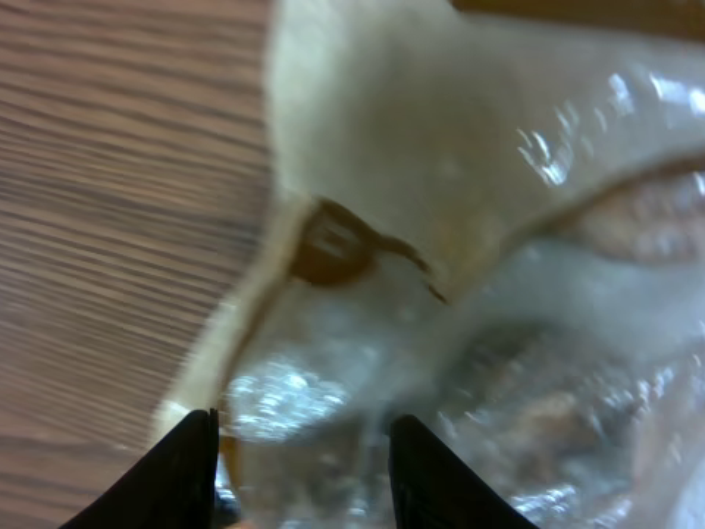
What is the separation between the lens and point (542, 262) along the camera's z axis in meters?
0.116

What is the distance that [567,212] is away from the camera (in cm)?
11.2

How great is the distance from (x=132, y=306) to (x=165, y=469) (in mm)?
87

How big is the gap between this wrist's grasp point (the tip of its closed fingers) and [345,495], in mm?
54

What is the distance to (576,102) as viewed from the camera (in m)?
0.106

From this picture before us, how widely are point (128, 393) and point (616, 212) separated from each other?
148mm

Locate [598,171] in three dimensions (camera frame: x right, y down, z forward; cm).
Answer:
(5.3, -2.0, 10.8)

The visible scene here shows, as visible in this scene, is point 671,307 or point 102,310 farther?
point 102,310

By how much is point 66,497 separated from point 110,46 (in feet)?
0.529

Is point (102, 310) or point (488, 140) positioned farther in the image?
point (102, 310)

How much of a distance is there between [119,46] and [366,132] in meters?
0.070

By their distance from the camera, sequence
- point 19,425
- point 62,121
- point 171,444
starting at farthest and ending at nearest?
point 19,425
point 62,121
point 171,444

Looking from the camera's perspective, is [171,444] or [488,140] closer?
[171,444]

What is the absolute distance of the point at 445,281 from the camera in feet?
0.398

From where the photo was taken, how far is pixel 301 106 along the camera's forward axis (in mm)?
117

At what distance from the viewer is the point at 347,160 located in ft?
0.391

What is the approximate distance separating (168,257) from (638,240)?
119mm

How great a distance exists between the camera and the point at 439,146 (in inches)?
4.48

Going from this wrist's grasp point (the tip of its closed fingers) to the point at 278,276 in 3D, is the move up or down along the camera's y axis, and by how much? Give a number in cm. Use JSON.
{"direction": "up", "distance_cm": 3.1}

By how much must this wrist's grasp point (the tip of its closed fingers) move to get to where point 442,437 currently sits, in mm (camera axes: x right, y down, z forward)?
(33, 11, 35)

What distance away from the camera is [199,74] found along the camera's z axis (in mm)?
119

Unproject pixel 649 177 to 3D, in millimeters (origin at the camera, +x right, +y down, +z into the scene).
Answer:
(63, -19, 107)

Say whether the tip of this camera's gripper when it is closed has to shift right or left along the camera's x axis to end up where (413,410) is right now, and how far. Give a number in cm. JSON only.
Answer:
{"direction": "right", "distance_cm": 2.5}

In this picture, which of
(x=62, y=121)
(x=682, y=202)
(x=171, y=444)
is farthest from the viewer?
(x=62, y=121)

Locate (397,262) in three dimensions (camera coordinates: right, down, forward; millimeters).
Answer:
(11, -1, 123)

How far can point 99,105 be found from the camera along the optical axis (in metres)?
0.125

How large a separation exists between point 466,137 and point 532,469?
0.282 ft
